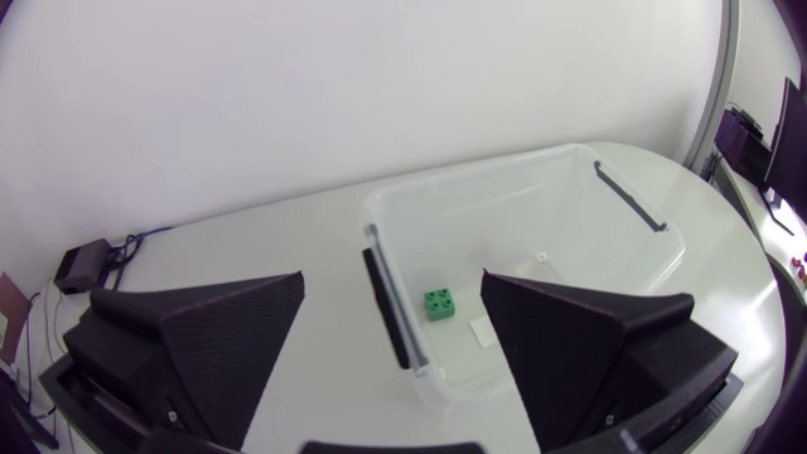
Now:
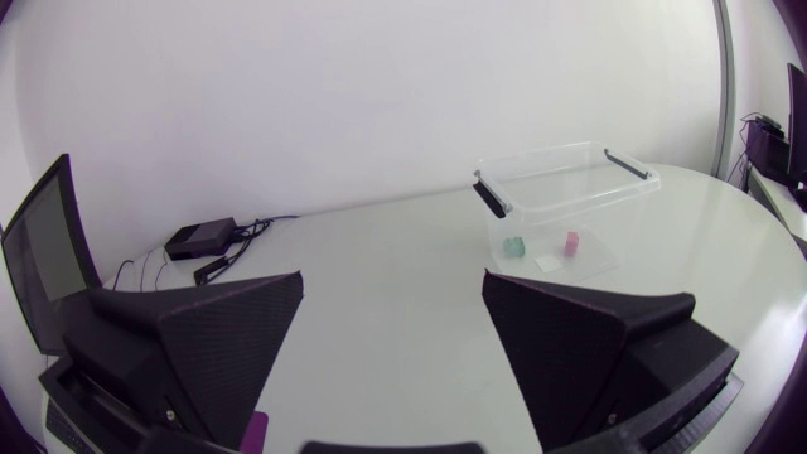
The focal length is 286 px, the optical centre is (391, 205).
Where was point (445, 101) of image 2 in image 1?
[341, 62]
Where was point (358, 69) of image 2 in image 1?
[210, 28]
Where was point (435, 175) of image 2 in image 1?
[330, 167]
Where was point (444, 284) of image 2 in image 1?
[335, 369]
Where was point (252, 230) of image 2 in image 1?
[125, 252]
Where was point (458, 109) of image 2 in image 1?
[360, 73]
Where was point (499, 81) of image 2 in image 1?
[428, 31]
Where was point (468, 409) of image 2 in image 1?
out of view
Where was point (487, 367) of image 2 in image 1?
out of view
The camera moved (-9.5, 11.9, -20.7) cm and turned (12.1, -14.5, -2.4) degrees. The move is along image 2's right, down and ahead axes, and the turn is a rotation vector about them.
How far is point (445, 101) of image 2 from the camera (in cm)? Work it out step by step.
Same point in image 1: (341, 62)
Lens distortion: too large to triangulate
Depth: about 66.0 cm
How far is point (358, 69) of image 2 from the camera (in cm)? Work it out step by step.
Same point in image 1: (210, 28)
Lens distortion: too large to triangulate
Depth: about 62.1 cm
